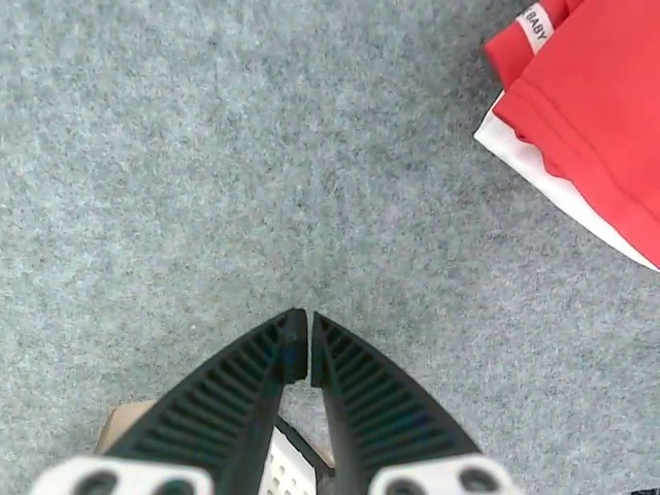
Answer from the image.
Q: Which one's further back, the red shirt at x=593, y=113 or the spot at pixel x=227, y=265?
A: The spot at pixel x=227, y=265.
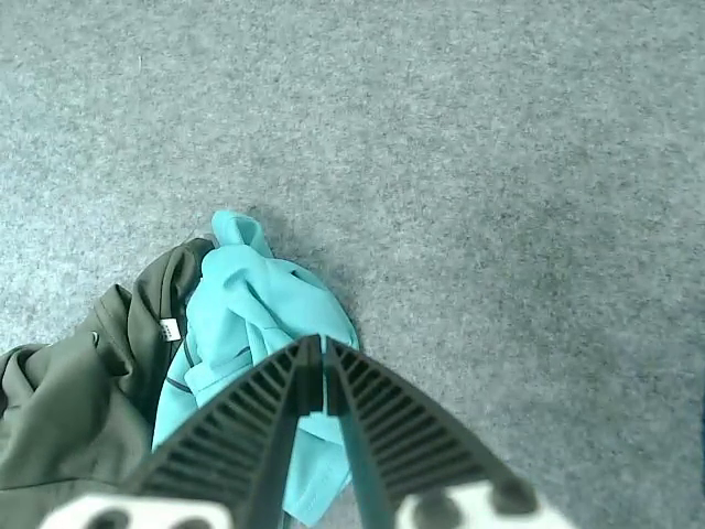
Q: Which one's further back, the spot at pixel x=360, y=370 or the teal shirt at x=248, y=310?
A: The teal shirt at x=248, y=310.
